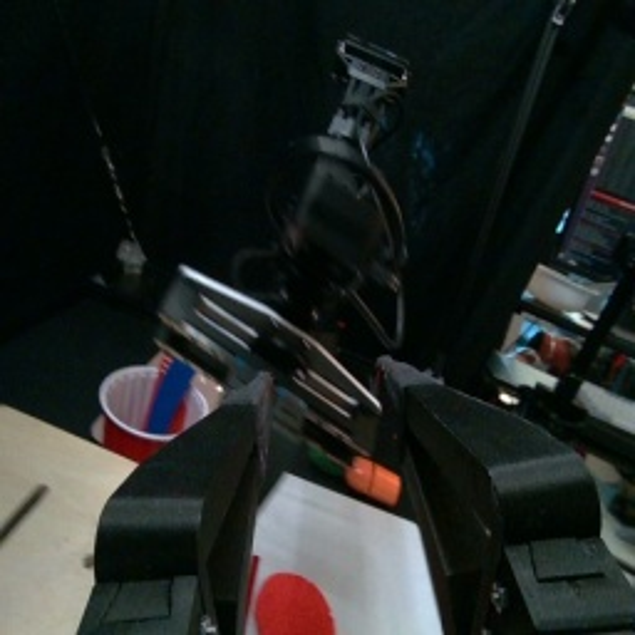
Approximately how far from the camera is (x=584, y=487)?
7.1cm

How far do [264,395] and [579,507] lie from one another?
8.7 cm

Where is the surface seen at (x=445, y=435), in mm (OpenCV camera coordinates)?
(30, 20, 90)

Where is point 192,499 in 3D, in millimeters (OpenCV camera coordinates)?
(-24, 26, 74)

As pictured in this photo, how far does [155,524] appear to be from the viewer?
70 millimetres

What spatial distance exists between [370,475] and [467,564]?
1.499 ft

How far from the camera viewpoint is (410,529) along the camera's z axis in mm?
510

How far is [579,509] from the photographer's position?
2.78 inches

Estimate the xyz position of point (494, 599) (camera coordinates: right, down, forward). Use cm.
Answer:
(3.4, 4.0, 7.3)

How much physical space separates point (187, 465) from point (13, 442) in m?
0.288

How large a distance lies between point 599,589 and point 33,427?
1.196 ft

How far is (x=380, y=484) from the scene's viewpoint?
0.533 meters

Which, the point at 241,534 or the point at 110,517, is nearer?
the point at 110,517

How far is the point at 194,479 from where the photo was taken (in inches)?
3.13

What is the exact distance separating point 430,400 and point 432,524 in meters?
0.026

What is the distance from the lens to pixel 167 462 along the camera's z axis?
0.086m

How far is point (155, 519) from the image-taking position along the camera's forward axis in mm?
71

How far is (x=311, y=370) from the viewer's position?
0.258 m

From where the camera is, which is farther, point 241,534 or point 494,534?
point 241,534

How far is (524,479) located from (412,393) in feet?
0.134
